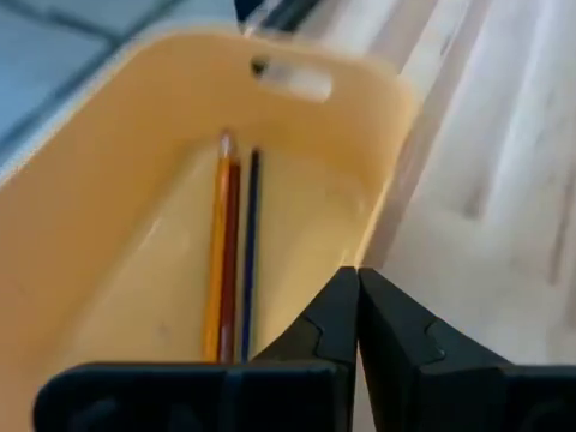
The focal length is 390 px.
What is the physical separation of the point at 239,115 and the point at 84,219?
0.10 meters

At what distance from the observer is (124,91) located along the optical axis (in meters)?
0.20

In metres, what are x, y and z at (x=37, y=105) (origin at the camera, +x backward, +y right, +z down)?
(-1.484, -0.891, -0.398)

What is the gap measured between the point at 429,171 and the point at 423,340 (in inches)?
7.66

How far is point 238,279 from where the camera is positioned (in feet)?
0.69

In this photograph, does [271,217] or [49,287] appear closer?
[49,287]

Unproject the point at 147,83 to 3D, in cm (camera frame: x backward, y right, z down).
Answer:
(-20.9, -7.2, -6.9)

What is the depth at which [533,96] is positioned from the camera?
264 mm

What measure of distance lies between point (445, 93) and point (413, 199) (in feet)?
0.33

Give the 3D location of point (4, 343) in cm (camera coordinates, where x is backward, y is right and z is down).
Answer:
(-17.8, -12.1, 5.5)

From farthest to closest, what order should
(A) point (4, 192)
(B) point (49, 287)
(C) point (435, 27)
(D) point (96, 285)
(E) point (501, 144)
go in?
(C) point (435, 27), (E) point (501, 144), (D) point (96, 285), (B) point (49, 287), (A) point (4, 192)

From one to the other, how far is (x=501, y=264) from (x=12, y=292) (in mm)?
234

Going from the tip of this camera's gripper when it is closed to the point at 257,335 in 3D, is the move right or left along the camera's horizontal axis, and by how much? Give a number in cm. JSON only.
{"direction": "left", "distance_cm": 3.6}

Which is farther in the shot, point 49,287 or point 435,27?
point 435,27

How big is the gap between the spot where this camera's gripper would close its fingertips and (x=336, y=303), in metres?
0.03

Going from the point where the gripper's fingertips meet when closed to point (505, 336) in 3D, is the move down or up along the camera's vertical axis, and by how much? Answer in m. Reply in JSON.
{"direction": "down", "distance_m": 0.040}

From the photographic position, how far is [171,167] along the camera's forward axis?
243mm

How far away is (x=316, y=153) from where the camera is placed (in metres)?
0.24

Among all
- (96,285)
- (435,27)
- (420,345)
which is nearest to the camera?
(420,345)

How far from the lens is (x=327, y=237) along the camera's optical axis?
21.9cm

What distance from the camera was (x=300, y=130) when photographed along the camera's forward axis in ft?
0.75

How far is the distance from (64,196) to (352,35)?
0.25 meters

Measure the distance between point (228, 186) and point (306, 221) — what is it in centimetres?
5.1

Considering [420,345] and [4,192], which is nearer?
[420,345]

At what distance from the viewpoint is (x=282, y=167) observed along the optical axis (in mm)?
245

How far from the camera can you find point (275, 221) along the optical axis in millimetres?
228

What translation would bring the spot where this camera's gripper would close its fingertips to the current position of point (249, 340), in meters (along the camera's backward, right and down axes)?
(-0.084, -0.040, 0.041)
